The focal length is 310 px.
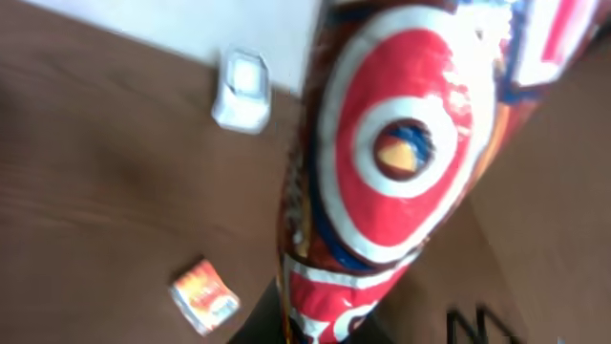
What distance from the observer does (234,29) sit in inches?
21.99

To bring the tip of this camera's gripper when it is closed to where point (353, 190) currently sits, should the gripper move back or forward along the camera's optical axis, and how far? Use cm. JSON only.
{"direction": "back", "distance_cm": 3.7}

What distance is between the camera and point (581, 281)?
772 mm

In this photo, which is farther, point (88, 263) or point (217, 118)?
point (217, 118)

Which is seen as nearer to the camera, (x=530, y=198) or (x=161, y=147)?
(x=161, y=147)

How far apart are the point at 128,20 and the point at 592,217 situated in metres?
1.09

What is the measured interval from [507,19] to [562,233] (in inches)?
39.54

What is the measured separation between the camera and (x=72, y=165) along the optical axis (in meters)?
0.40

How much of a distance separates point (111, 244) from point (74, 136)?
158mm

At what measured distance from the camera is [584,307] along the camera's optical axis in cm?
76.5

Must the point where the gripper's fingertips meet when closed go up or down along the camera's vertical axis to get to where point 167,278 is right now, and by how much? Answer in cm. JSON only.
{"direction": "down", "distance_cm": 10.3}

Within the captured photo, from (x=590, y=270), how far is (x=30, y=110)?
1.17m

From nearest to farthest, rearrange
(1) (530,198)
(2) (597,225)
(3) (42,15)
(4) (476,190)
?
(3) (42,15), (2) (597,225), (1) (530,198), (4) (476,190)

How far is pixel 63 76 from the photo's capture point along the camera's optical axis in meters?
0.44

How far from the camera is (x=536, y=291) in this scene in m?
0.84

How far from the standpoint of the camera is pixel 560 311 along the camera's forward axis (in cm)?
79.9

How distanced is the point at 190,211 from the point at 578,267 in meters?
0.93

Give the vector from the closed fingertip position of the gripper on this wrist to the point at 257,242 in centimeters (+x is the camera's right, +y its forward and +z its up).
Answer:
(-7.9, 40.1, -7.8)

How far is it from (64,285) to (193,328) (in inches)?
5.97

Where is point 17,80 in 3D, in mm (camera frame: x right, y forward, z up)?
(-382, 405, 121)

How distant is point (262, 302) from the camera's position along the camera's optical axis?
0.234 ft

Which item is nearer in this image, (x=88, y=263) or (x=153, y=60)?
(x=88, y=263)

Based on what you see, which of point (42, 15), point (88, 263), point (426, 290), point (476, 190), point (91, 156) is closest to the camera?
point (88, 263)

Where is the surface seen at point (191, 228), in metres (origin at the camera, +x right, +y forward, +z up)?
(-0.167, 0.446, -0.081)

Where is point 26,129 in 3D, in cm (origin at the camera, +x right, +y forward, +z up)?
(-35.3, 38.5, 5.4)

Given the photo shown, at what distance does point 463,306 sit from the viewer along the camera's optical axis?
724mm

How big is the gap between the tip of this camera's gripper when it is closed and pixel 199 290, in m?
0.34
